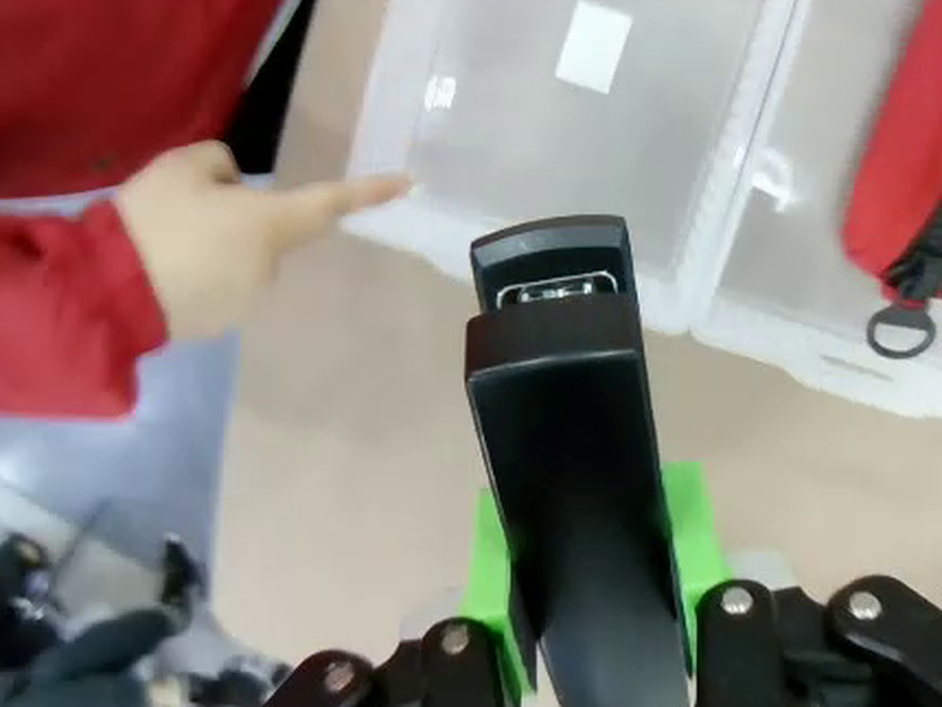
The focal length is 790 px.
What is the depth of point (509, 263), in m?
0.15
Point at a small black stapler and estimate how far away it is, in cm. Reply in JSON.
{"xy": [570, 462], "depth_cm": 12.1}
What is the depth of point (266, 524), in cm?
53.3
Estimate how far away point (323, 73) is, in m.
0.46
